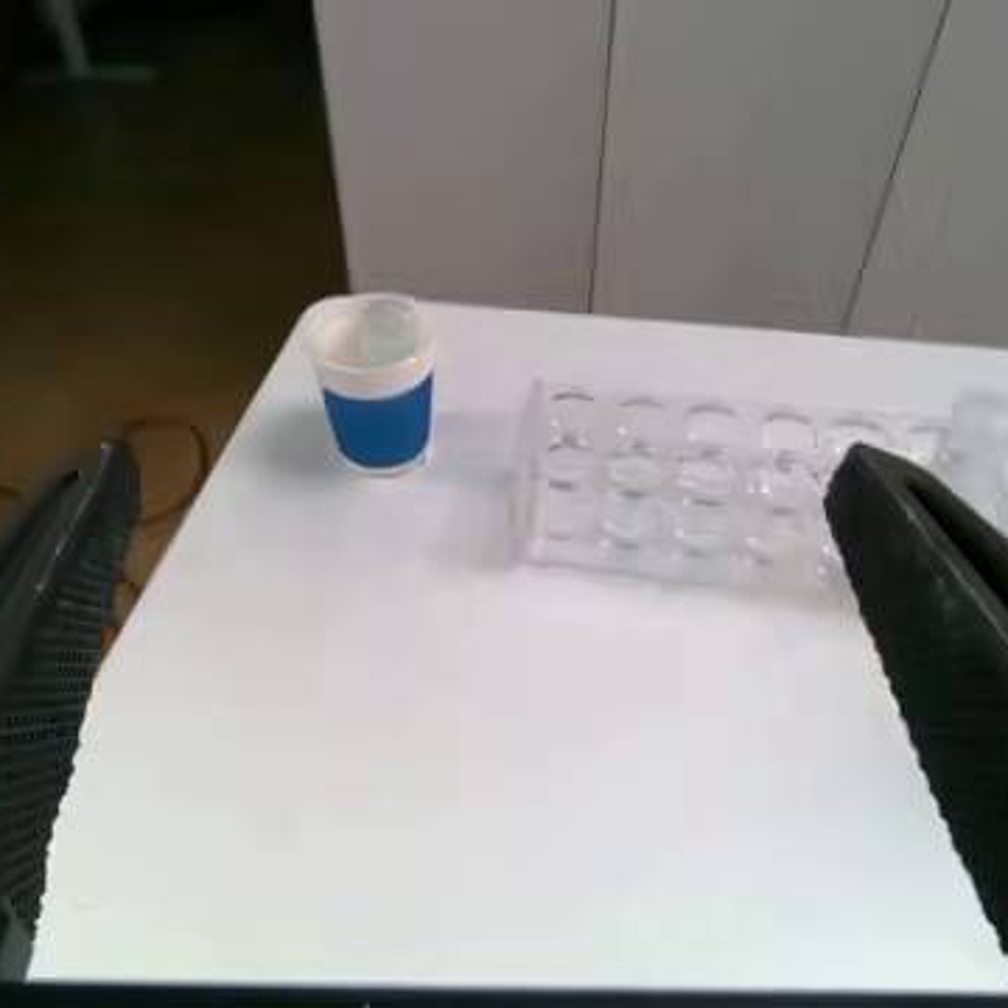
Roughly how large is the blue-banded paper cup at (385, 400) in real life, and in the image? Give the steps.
True span ~ 10.9 cm
Opposite edges: (357, 297), (405, 473)
Span in the image = sqrt((405 - 357)**2 + (473 - 297)**2) = 182 px
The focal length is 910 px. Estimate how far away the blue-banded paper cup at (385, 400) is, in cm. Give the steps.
Distance = focal length * true span / span in the image = 910 * 10.9 / 182 = 54.5 cm
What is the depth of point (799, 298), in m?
1.387
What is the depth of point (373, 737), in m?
0.440
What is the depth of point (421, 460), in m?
0.564
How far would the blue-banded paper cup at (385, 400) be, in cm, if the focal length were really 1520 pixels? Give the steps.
Distance = focal length * true span / span in the image = 1520 * 10.9 / 182 = 91.0 cm
